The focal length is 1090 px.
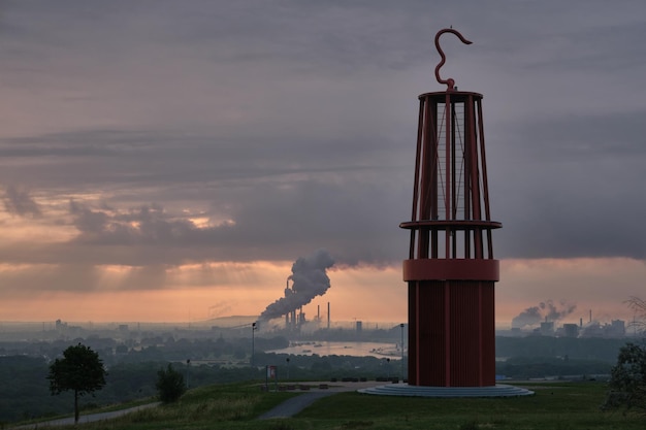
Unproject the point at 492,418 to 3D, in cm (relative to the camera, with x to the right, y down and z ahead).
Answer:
(966, 1156, 6172)

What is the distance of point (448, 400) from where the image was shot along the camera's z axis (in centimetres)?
7412

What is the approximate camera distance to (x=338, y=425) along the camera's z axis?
6050cm

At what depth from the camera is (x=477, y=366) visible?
7944 cm

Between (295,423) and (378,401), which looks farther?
(378,401)

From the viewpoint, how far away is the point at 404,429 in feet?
183

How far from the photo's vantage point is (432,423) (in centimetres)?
5897

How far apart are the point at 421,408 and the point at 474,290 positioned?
12.1 metres

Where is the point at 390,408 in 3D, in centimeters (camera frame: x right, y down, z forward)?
(447, 1283, 7175)

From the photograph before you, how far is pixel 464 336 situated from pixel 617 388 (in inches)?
928

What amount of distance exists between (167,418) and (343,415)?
38.3 ft

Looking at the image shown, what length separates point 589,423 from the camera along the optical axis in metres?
58.8

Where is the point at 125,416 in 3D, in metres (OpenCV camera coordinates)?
(-13.46, 13.70, 73.88)

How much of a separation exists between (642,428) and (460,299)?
25.2m

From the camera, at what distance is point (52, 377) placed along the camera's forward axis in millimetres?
75062

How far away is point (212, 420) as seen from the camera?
2753 inches

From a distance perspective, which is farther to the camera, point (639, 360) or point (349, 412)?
point (349, 412)

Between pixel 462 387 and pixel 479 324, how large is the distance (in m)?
4.73

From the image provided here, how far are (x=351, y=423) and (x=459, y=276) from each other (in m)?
22.3

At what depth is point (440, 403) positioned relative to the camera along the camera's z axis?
7269 centimetres
